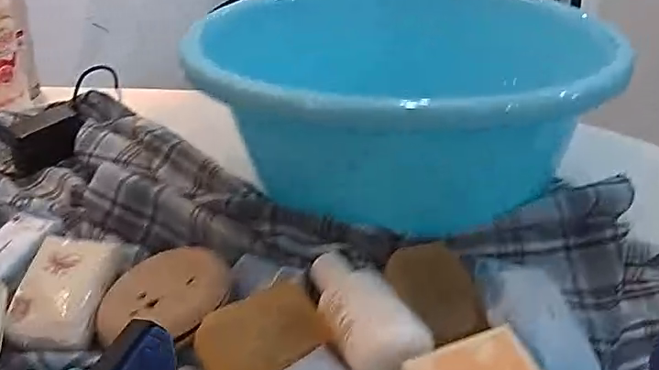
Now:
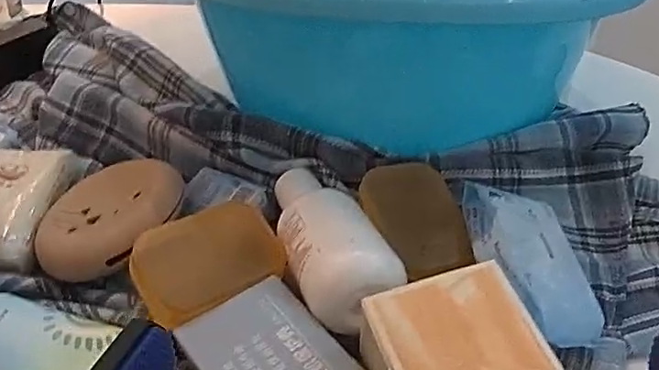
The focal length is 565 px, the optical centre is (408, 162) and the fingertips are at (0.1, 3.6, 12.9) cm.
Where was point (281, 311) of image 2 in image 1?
out of view
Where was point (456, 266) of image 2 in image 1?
[475, 331]
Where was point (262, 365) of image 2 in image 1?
out of view
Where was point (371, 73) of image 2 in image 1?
[391, 170]
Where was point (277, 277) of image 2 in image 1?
[324, 348]
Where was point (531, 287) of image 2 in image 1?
[537, 344]
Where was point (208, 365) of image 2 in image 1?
out of view
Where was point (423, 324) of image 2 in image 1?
out of view
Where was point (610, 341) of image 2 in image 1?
out of view
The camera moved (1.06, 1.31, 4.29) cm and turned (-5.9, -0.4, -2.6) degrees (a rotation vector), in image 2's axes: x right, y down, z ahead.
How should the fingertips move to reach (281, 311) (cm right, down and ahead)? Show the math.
Same point in image 1: out of view, so can't triangulate
Depth: about 19.7 cm
Right of the camera: about -4.6 cm
Down from the camera: about 5.4 cm
Offset = (right, down, depth) - fingertips = (-4.6, 5.4, 19.7) - (0.1, 3.6, 12.9) = (-4.7, 1.8, 6.8) cm
Would closing now pinch that exact spot? no
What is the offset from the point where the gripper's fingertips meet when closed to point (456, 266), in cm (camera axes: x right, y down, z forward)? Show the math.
Same point in image 1: (475, 331)
Lens distortion: too large to triangulate
Depth: about 23.1 cm
Right of the camera = (x - centre x) * depth / focal length = (456 - 408) * 23.1 / 565 = 2.0 cm
Down from the camera = (y - centre y) * depth / focal length = (266 - 162) * 23.1 / 565 = 4.3 cm
Offset = (right, down, depth) - fingertips = (2.0, 4.3, 23.1) - (0.1, 3.6, 12.9) = (1.9, 0.7, 10.2) cm
Would closing now pinch that exact spot? no
